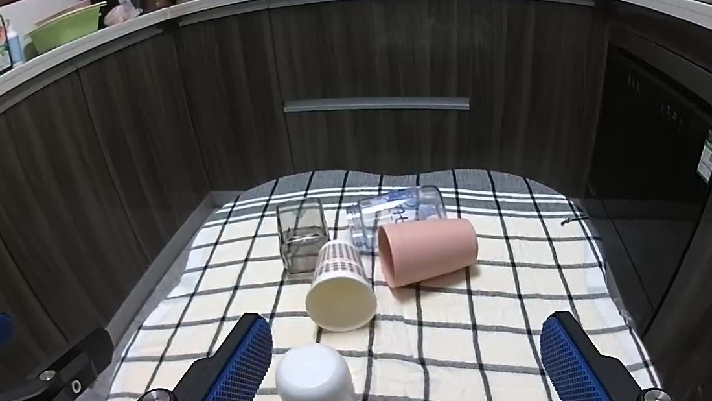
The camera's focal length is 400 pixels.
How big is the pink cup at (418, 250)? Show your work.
Actual size ~ 11.8 cm
Edges: (380, 257), (477, 240)
Size in pixels = sqrt((477 - 380)**2 + (257 - 240)**2) = 98 px
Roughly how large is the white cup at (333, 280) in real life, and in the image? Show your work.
Actual size ~ 10.0 cm
Edges: (323, 245), (349, 329)
Size in pixels = sqrt((349 - 323)**2 + (329 - 245)**2) = 88 px
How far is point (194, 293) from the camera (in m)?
0.457
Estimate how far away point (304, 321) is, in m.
0.425
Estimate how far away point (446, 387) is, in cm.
34.9
